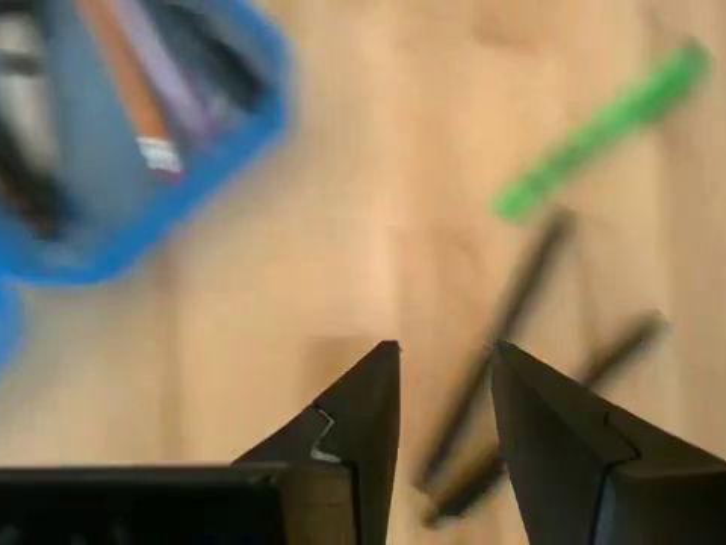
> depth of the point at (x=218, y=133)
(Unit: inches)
9.2 inches from the camera.
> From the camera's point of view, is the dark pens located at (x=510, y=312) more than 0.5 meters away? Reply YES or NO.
NO.
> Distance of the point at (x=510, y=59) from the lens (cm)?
Looks like 24.7 centimeters.
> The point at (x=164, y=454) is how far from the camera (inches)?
The depth is 8.5 inches.
